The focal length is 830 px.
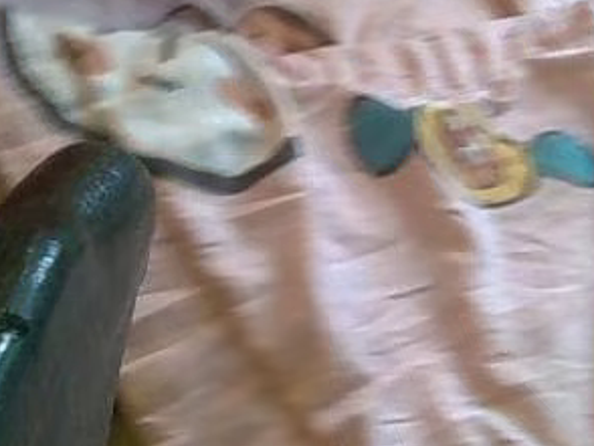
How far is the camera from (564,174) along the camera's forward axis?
0.442 meters

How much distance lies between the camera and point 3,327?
65mm

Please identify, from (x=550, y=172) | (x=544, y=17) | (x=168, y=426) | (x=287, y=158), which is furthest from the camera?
(x=544, y=17)

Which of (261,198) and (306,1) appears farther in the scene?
(306,1)

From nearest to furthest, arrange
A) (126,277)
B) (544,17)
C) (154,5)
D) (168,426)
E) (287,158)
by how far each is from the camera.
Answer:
(126,277) < (168,426) < (287,158) < (544,17) < (154,5)

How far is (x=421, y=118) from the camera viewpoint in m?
0.439

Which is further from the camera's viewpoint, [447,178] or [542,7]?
[542,7]

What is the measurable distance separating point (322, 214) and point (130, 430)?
134 mm

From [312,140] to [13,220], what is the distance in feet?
1.177

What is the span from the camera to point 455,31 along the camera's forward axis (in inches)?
21.31

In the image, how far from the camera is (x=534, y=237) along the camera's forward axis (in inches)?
16.21

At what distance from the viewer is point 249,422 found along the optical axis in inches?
12.78

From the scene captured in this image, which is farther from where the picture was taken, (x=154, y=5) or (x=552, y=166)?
(x=154, y=5)

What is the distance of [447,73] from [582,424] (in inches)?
9.45

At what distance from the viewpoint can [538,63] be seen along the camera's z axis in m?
0.501

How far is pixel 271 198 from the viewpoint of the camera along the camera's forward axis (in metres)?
0.362

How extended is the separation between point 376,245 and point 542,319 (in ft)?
0.280

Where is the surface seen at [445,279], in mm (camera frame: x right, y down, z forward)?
(70, 27, 390)

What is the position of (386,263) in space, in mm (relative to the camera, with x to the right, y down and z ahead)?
(43, 19, 396)

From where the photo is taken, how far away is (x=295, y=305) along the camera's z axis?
1.108ft

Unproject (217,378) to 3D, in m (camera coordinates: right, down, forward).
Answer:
(-0.032, 0.061, 0.328)

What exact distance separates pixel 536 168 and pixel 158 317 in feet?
0.756

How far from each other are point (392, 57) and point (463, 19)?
12.4 centimetres
